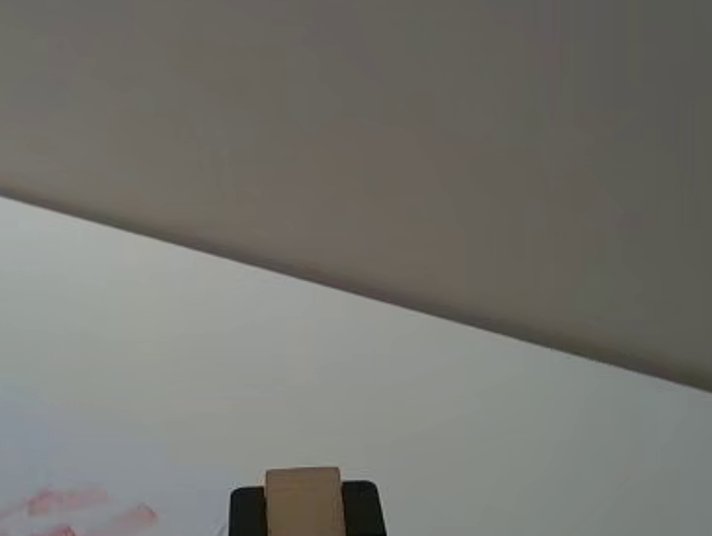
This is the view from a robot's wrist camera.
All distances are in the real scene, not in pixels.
The direct distance between point x=473, y=67 and point x=688, y=118 works out to 10.5 centimeters.
Relative to the camera, point x=592, y=218 sits at a depth of 40.1 centimeters.
Point x=564, y=306 has a depth from the camera of 42.8 centimeters.
